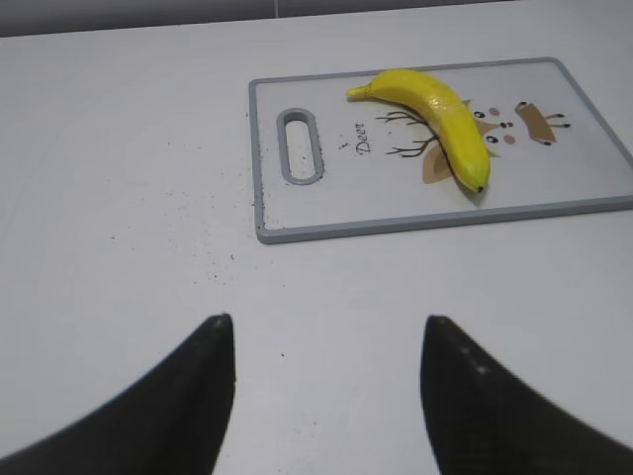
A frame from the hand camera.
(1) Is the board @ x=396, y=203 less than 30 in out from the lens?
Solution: yes
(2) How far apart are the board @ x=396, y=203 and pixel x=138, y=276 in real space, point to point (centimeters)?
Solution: 22.7 cm
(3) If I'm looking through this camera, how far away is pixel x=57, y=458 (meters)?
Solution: 0.063 m
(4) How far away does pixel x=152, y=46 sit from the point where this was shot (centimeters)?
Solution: 60.6 cm
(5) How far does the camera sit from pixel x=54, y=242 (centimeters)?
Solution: 42.2 cm
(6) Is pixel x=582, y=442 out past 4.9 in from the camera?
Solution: no
